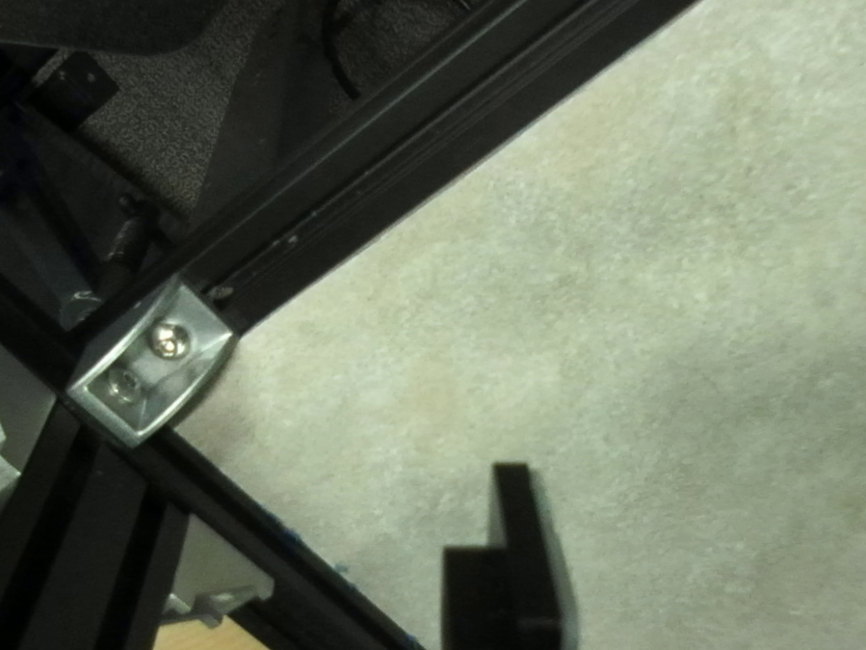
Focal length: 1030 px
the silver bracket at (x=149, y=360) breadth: 2 cm.
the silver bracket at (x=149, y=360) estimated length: 3 cm.
